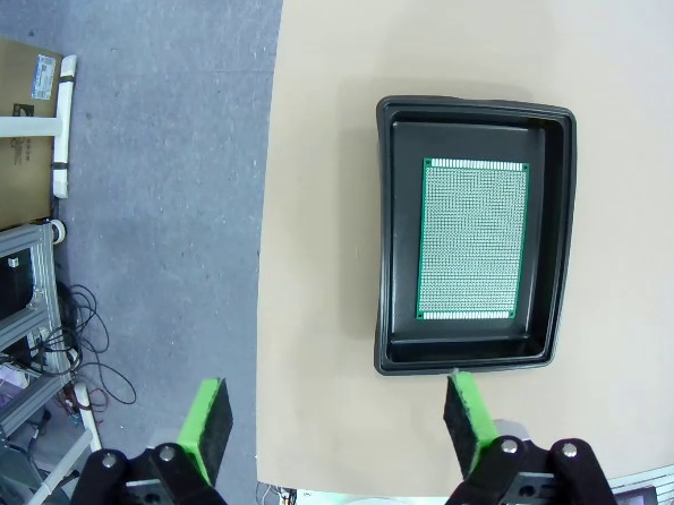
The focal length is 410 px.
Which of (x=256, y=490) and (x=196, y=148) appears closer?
(x=196, y=148)

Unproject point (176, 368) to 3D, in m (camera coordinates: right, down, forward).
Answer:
(-0.571, 0.410, 1.335)

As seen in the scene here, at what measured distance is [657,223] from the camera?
0.906 ft

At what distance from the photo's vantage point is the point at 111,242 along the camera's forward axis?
1233 millimetres

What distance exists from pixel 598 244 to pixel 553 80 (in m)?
0.134

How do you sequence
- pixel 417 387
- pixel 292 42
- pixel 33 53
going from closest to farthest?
pixel 292 42 < pixel 417 387 < pixel 33 53

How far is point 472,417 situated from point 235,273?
46.51 inches

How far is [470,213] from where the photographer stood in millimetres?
281

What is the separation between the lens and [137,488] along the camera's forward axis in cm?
8.2

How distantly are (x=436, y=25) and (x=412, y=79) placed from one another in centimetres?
4.6

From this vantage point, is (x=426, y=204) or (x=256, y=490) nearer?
(x=426, y=204)

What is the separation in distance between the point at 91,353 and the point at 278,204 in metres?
1.455

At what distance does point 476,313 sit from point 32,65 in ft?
4.474

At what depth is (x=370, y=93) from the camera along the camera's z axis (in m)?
0.266

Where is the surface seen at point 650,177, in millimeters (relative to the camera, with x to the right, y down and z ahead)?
(263, -64, 267)

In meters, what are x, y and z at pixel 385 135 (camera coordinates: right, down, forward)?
(0.030, -0.072, 0.243)

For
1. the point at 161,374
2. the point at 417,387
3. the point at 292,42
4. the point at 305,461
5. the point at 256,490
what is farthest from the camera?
the point at 256,490

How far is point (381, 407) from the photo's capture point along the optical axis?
0.324 m

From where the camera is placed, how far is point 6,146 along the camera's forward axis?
899 mm

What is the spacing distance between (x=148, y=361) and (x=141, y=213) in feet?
1.768

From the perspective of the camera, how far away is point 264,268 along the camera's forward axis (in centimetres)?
30.0

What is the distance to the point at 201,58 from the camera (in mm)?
1084

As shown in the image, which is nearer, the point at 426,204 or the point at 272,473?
the point at 426,204
